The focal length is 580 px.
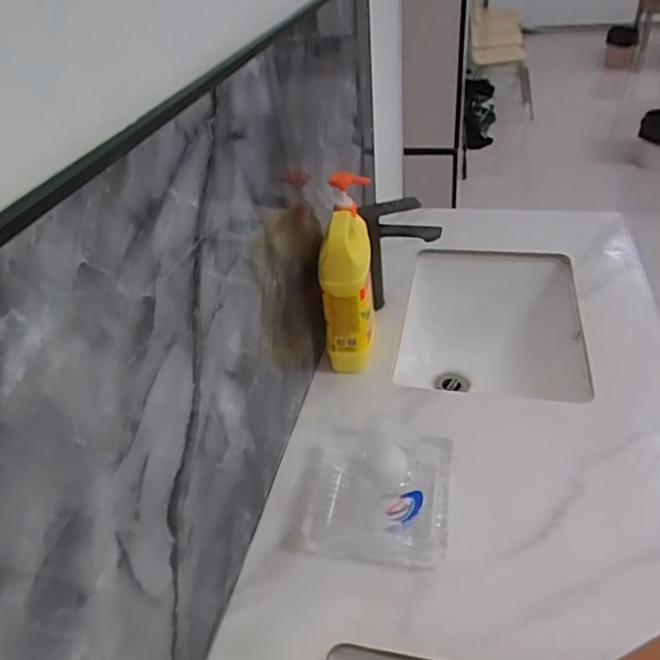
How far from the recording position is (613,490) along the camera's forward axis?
0.63 m

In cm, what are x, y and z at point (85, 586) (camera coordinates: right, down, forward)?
(-14.9, 15.6, 35.0)

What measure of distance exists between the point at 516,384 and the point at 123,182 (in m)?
0.81

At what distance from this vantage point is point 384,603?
55.9 centimetres

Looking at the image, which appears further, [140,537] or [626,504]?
[626,504]

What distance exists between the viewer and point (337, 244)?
2.318 ft

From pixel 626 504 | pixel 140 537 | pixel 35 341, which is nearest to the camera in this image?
pixel 35 341

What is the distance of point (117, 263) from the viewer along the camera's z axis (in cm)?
35.5

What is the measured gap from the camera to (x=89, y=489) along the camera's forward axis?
1.138ft

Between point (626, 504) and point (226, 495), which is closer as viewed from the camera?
point (226, 495)

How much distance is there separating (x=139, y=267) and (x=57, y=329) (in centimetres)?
8.4

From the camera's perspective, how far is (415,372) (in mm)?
1018

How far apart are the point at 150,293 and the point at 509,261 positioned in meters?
0.82

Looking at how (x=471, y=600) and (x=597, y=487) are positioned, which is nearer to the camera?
(x=471, y=600)

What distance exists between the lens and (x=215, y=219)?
48.4 centimetres

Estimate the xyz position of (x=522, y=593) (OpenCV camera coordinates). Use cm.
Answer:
(18.7, 25.6, 55.8)

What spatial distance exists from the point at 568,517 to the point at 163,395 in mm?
445

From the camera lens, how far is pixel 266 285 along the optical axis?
0.62 metres

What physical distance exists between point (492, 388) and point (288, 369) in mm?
452

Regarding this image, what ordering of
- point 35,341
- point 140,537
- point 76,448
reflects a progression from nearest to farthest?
1. point 35,341
2. point 76,448
3. point 140,537

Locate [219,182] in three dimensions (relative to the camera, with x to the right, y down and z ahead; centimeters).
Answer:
(-9.4, -12.6, 48.8)

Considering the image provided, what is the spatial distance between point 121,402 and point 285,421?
0.36 meters

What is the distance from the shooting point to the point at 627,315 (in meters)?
0.86
